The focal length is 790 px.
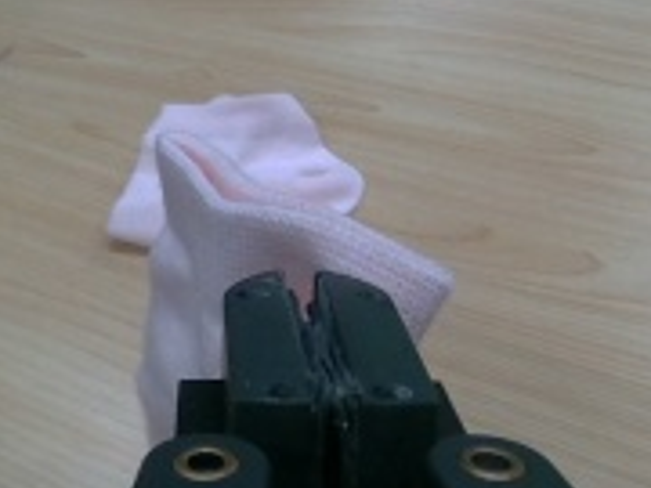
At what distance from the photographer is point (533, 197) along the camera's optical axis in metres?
0.331

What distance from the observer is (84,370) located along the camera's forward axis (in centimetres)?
28.7

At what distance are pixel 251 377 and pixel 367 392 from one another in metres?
0.012

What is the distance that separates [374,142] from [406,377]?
291 millimetres

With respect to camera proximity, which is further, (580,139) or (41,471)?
(580,139)

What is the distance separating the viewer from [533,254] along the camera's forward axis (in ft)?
1.014

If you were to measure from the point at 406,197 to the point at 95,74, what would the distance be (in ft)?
0.645

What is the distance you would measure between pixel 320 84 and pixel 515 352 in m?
0.180

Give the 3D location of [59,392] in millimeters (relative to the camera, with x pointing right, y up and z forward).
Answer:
(-99, -55, 281)

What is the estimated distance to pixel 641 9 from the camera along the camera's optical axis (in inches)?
16.33

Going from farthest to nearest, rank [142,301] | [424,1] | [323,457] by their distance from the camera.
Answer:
[424,1] > [142,301] > [323,457]

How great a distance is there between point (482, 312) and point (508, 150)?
91 millimetres

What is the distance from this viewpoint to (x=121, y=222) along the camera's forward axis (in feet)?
1.062

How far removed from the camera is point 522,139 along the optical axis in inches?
14.00

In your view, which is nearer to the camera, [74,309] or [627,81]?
[74,309]

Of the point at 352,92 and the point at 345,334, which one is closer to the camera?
the point at 345,334

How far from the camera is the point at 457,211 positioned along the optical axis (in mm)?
329

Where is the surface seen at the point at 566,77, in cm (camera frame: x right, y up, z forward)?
(10.9, 7.6, 38.3)

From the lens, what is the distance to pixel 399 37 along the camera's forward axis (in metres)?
0.419

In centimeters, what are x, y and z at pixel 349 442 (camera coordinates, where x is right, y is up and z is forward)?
(0.2, -1.9, 7.6)

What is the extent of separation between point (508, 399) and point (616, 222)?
9.3 cm

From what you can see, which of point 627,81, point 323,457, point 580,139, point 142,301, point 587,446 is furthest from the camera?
point 627,81

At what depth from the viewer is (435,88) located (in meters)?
0.387
